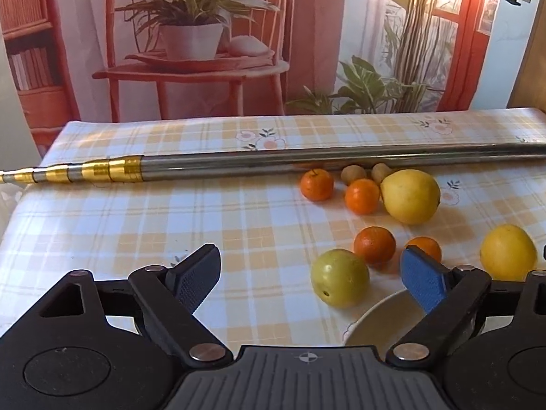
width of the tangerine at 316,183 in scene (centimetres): 3.5
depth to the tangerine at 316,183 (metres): 0.352
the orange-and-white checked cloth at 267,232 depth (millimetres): 324
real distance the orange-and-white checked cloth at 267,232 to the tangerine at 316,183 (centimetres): 7.0
